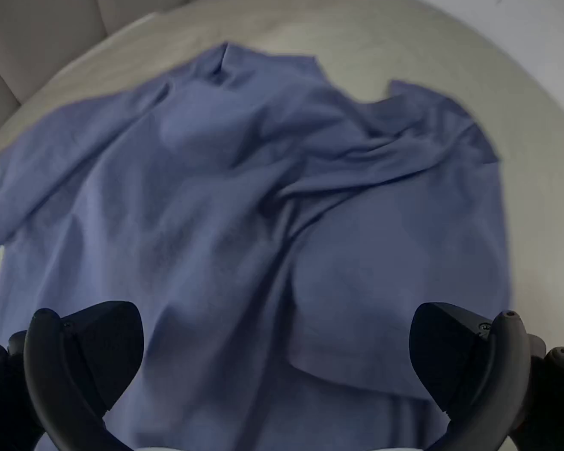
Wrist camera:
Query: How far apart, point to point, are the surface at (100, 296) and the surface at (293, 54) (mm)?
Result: 269 millimetres.
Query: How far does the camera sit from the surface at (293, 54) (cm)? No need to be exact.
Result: 21 centimetres.
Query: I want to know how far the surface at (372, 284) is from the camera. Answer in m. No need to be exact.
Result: 0.13 metres.
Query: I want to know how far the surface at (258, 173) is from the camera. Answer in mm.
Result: 143 millimetres.
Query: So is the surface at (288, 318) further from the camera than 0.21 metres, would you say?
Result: No.
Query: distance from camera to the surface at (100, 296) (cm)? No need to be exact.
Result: 12 centimetres.
